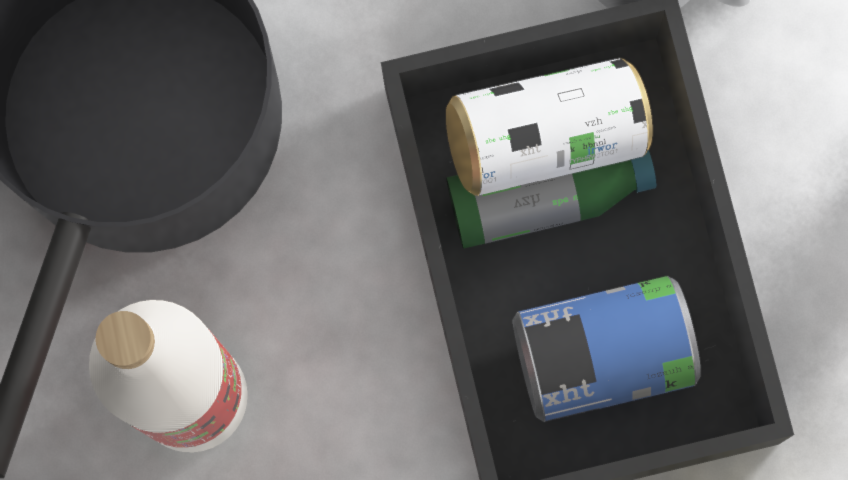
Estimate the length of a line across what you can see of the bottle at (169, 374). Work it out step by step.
Actual size ~ 7.3 cm
Opposite edges: (124, 420), (211, 333)
Size in pixels = sqrt((211 - 124)**2 + (420 - 333)**2) = 123 px
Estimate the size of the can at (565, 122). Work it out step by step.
Actual size ~ 13.2 cm
Opposite edges: (450, 149), (648, 103)
Size in pixels = sqrt((648 - 450)**2 + (149 - 103)**2) = 203 px
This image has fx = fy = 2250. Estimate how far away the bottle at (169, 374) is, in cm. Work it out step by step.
Depth = focal length * actual size / size in pixels = 2250 * 7.3 / 123 = 133.5 cm
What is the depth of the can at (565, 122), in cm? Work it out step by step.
Depth = focal length * actual size / size in pixels = 2250 * 13.2 / 203 = 146.3 cm
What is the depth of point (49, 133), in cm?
154.9
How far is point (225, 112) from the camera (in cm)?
154.9
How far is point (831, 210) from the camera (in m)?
1.532
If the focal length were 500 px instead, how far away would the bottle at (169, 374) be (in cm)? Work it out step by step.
Depth = focal length * actual size / size in pixels = 500 * 7.3 / 123 = 29.7 cm
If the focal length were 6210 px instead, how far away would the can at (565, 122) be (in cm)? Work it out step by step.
Depth = focal length * actual size / size in pixels = 6210 * 13.2 / 203 = 403.8 cm
